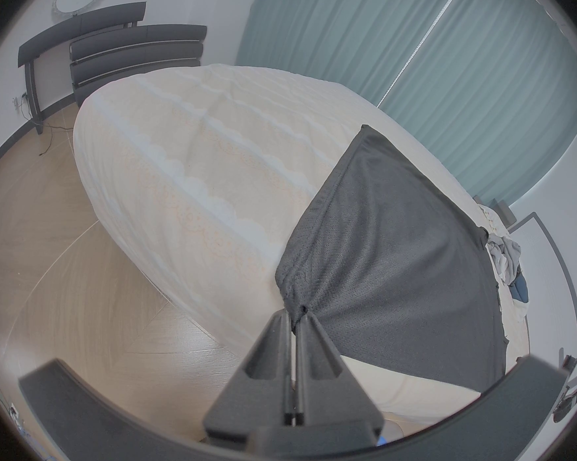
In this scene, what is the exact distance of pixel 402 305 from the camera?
13.1cm

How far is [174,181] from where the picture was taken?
0.117 m

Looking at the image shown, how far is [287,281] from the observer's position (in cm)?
10.5

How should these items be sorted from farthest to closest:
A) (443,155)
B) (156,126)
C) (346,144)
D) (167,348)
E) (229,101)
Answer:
(443,155)
(167,348)
(346,144)
(229,101)
(156,126)

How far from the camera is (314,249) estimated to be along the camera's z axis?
0.406 ft

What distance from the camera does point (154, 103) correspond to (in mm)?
151

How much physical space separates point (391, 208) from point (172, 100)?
32.2cm

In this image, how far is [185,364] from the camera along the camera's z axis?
1.067 ft

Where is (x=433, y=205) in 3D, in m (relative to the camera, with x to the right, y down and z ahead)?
(0.286, -0.047, 0.269)

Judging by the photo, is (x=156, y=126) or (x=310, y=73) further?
(x=310, y=73)

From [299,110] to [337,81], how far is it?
148.4 cm

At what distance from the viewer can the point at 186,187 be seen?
119mm

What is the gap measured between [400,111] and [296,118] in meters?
1.496

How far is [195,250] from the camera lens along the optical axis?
10.8 centimetres

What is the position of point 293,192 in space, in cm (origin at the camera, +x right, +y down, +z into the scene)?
(0.5, -3.5, 15.4)

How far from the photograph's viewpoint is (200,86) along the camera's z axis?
205 millimetres

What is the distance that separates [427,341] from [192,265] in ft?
0.737

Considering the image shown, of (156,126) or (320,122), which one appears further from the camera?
(320,122)

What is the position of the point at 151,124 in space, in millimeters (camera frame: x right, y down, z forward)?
(-148, -113, 133)

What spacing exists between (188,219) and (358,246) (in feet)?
0.449

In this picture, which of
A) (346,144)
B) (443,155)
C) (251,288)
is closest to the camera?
(251,288)

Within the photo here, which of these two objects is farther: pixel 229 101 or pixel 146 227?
pixel 229 101

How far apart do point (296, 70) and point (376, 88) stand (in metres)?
0.785
